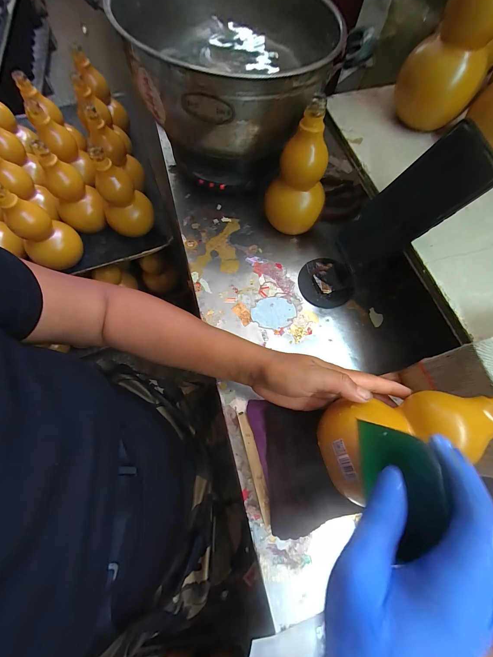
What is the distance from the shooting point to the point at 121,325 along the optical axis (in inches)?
11.70

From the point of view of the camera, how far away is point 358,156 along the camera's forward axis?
0.360 meters

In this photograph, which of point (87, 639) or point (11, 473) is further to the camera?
point (87, 639)

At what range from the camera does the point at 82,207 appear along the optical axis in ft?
1.837

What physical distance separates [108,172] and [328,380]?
0.523 metres

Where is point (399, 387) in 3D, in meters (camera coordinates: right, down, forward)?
(0.158, 0.062, 0.251)

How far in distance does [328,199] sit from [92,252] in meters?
0.538

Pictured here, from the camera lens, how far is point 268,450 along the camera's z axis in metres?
0.284

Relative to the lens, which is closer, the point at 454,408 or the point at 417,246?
the point at 454,408

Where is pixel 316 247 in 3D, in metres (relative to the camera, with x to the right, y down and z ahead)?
(0.124, -0.138, 0.448)

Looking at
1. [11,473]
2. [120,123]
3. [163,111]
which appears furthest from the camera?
[120,123]

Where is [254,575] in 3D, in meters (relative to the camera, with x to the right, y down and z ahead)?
(0.027, 0.783, 0.738)

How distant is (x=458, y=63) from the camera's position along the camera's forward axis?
1.058ft

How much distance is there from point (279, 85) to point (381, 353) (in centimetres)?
37.7

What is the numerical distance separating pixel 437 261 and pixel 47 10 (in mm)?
2480

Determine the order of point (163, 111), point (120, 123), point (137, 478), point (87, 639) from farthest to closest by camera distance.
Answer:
point (120, 123)
point (163, 111)
point (137, 478)
point (87, 639)

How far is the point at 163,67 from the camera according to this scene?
305 millimetres

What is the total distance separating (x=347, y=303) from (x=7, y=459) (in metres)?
0.425

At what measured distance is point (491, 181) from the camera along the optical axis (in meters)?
0.236

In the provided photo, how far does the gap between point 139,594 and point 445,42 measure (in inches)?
28.89

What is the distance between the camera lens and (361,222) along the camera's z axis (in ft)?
1.112

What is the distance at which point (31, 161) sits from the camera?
59.3cm
